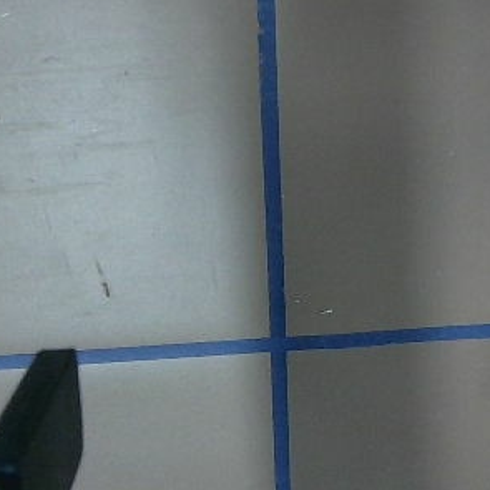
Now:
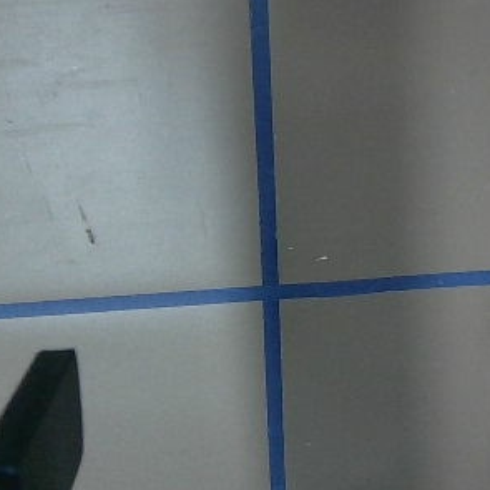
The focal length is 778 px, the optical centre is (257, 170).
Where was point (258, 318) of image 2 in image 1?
[265, 369]
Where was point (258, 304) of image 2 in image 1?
[265, 356]
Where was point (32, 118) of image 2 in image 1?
[53, 178]
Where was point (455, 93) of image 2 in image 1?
[455, 155]
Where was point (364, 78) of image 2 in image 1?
[368, 141]
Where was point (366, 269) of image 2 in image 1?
[370, 322]
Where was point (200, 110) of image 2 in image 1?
[212, 170]
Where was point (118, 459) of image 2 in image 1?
out of view
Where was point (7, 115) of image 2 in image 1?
[30, 174]
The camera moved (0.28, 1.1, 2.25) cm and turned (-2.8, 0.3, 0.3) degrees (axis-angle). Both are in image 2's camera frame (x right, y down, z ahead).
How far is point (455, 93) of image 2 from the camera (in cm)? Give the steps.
Same point in image 1: (455, 155)
Lens distortion: small
Corrected for the turn = (455, 155) rotated by (2.8, -0.3, -0.3) degrees = (451, 116)
Disparity in y = 116 - 93 = 23 px
Pixels from centre = 116 - 170 = -54 px
Depth = (focal length · move down - pixels from centre · move ahead) / disparity = (778 · 1.1 - (-54) · 2.25) / 23 = (855.8 - (-121.5)) / 23 = 977.3 / 23 = 42.5 cm
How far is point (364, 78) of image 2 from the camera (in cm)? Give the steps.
Same point in image 1: (368, 141)
Lens distortion: small
Corrected for the turn = (368, 141) rotated by (2.8, -0.3, -0.3) degrees = (364, 102)
Disparity in y = 102 - 78 = 24 px
Pixels from centre = 102 - 170 = -68 px
Depth = (focal length · move down - pixels from centre · move ahead) / disparity = (778 · 1.1 - (-68) · 2.25) / 24 = (855.8 - (-153)) / 24 = 1008.8 / 24 = 42.0 cm
